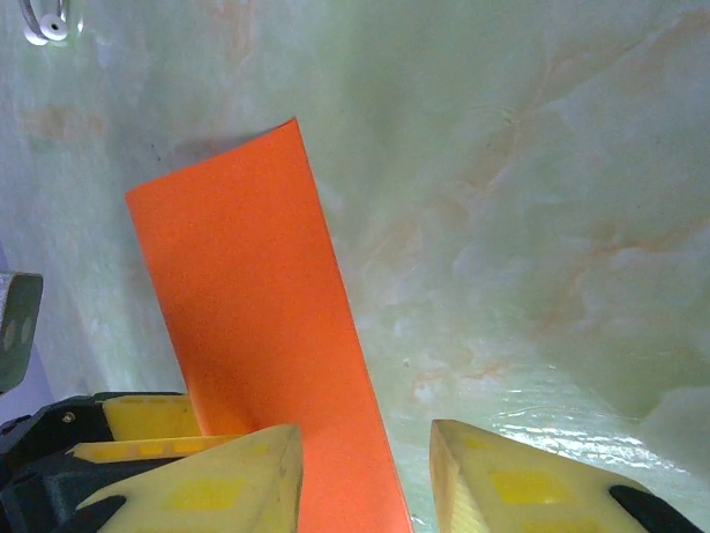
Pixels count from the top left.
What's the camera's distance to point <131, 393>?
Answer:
Around 0.215 m
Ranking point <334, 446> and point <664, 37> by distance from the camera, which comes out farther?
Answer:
Point <334, 446>
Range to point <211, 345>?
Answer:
Around 0.181 m
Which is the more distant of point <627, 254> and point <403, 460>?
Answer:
Point <403, 460>
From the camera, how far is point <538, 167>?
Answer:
Around 0.093 m
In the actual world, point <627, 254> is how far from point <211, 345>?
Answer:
Around 0.150 m
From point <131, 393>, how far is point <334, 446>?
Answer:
Around 0.114 m
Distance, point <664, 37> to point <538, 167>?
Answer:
Around 0.029 m
